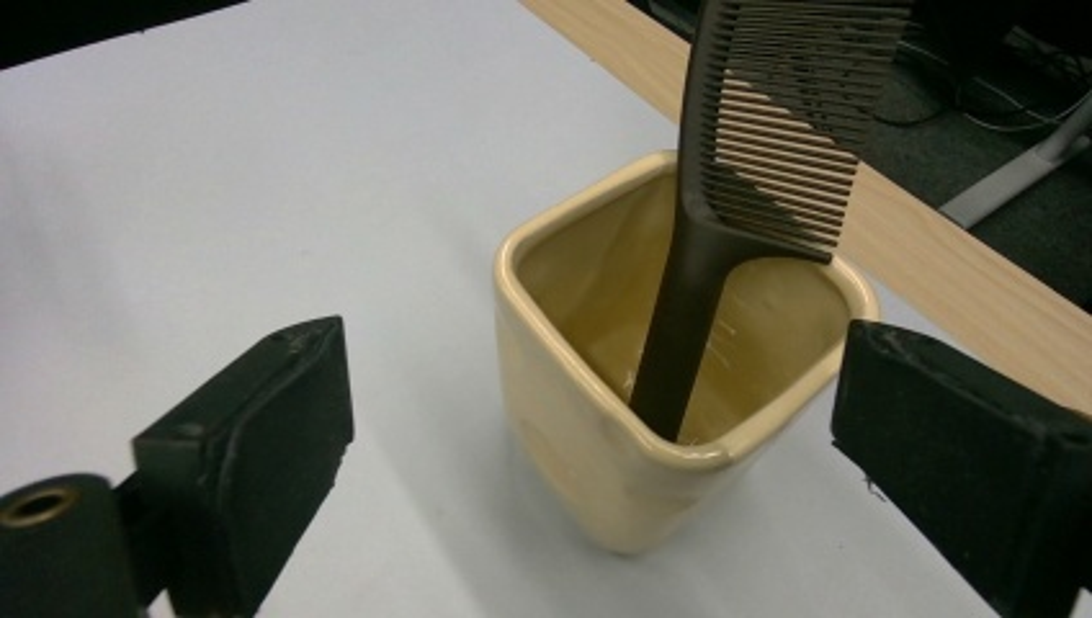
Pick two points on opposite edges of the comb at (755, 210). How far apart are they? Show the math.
Actual span ≈ 4.4 cm
Edge pixels: (679, 187), (839, 236)
Span in the image = sqrt((839 - 679)^2 + (236 - 187)^2) = 167 px
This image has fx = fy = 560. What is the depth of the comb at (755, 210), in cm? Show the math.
Depth = focal length * actual span / span in the image = 560 * 4.4 / 167 = 14.8 cm
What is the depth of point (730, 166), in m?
0.153
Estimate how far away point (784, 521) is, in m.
0.217
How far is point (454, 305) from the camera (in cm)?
27.1
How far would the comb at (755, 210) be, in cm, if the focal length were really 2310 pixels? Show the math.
Depth = focal length * actual span / span in the image = 2310 * 4.4 / 167 = 60.9 cm
